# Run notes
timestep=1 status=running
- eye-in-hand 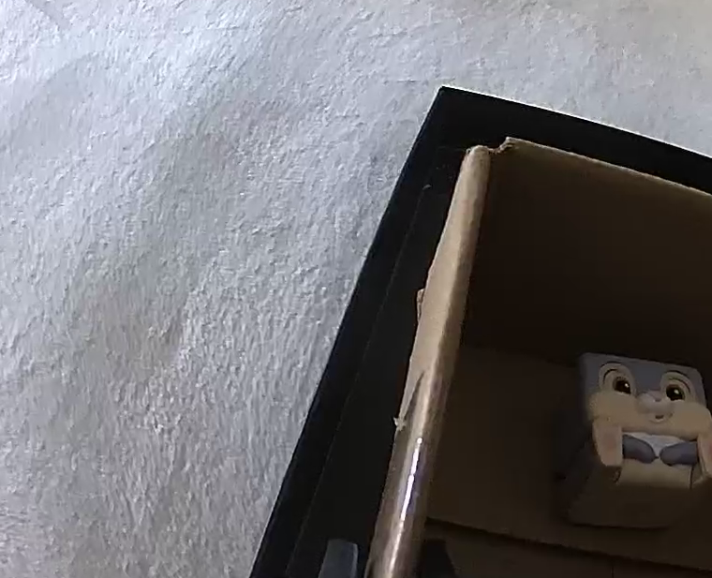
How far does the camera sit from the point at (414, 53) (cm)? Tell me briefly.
The camera is 38.0 centimetres from the point at (414, 53).
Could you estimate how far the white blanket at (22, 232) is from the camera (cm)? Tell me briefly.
Estimated at 29.0 centimetres.
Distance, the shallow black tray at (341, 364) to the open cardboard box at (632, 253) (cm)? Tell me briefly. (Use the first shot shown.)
My estimate is 9.8 centimetres.
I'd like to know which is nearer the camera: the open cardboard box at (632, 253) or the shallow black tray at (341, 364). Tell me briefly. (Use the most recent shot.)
The open cardboard box sits closer.
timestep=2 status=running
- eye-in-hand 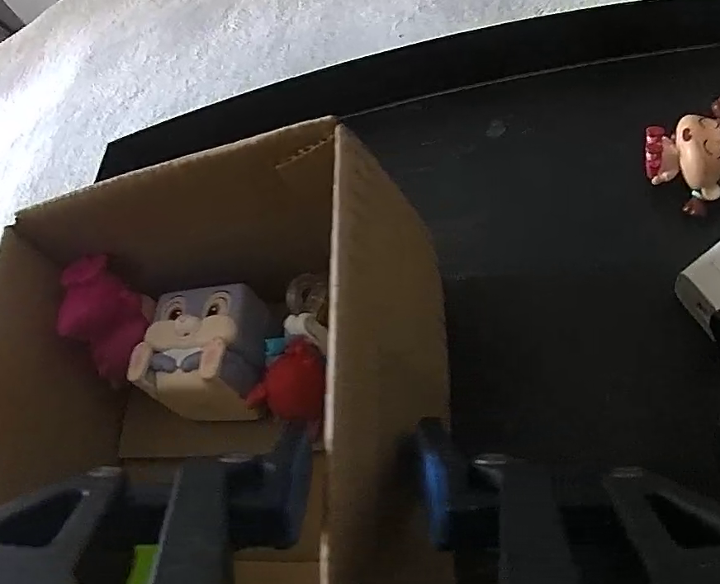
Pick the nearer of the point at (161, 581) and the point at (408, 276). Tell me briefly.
The nearer one is the point at (161, 581).
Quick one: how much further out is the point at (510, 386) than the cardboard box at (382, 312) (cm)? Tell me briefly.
by 5.3 centimetres
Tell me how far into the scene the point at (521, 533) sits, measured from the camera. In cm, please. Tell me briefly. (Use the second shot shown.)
Around 7.6 centimetres.
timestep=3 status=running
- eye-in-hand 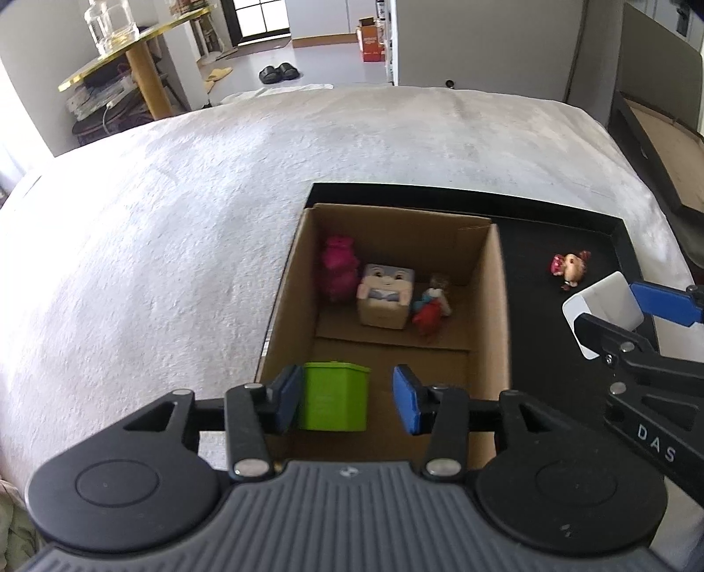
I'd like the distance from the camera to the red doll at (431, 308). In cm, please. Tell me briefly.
It's 25.9 centimetres away.
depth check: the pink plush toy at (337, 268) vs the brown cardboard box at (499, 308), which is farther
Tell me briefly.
Looks like the pink plush toy.
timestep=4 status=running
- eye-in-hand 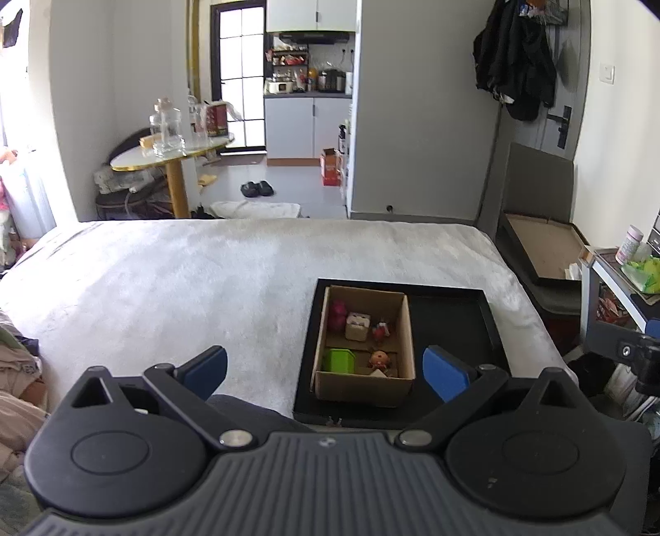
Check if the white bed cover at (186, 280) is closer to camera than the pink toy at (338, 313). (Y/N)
N
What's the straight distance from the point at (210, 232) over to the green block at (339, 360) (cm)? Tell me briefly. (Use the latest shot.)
My estimate is 65.4 centimetres.
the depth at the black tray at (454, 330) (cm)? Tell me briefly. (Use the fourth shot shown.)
Roughly 60.0 centimetres.
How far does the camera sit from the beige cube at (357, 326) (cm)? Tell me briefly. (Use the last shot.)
Depth: 54.6 centimetres.
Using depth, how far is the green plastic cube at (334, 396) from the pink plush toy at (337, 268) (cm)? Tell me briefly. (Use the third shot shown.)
It's about 9.9 centimetres.
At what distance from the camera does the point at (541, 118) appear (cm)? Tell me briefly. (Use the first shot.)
About 28.7 centimetres.
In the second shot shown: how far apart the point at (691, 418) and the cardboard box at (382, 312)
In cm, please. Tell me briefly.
roughly 11.6 centimetres
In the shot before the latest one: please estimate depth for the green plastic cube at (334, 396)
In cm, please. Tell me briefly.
21.0 centimetres or so.
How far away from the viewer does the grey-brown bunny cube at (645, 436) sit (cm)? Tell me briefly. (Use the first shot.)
Close to 17.6 centimetres.
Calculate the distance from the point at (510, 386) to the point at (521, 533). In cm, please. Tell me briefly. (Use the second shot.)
I get 14.2 centimetres.
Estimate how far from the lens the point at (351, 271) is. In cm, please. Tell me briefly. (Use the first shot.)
Roughly 27.3 centimetres from the viewpoint.
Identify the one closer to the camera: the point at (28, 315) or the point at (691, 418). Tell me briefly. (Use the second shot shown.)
The point at (691, 418) is closer.
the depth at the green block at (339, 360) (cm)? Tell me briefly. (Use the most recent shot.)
About 47.6 centimetres from the camera.
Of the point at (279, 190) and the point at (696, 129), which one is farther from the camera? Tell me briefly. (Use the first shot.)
The point at (696, 129) is the more distant one.
